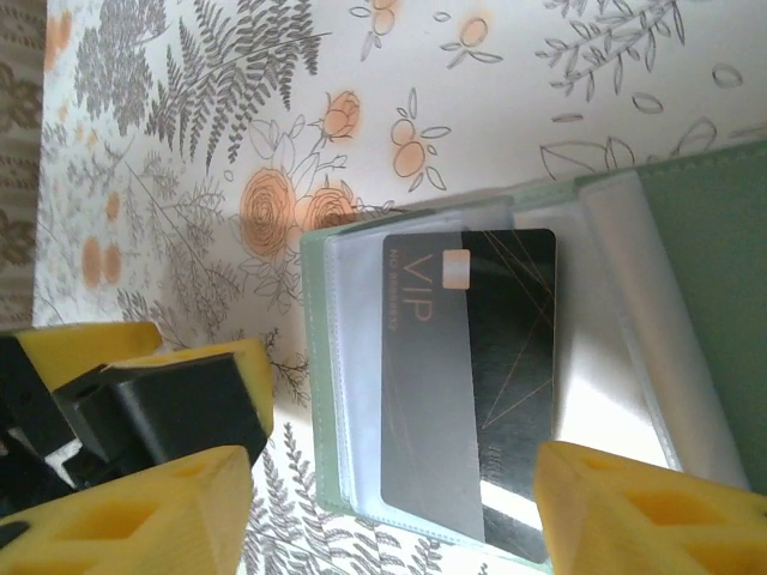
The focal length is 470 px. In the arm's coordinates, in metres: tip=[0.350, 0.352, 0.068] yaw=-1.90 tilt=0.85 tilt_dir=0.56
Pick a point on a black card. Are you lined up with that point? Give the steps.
Black card: at (515, 359)
Where the gripper would land if lowered vertically: (497, 424)
Gap right in the image ~ 0.007 m
Gap up in the image ~ 0.018 m
Image right, in the arm's axes = (cos(yaw), sin(yaw)) = (cos(-1.90), sin(-1.90)) = (-0.323, -0.946)
Image up, in the arm's axes = (-sin(yaw), cos(yaw)) = (0.946, -0.323)
Move = gap right * image right + gap up * image up = 0.007 * (-0.323, -0.946) + 0.018 * (0.946, -0.323) = (0.015, -0.012) m
Target = tip + move = (0.350, 0.352) + (0.015, -0.012) = (0.365, 0.340) m
Length of the move = sqrt(0.015**2 + (-0.012)**2) = 0.019 m
Lined up (within 0.02 m)? 0.019 < 0.02, so yes
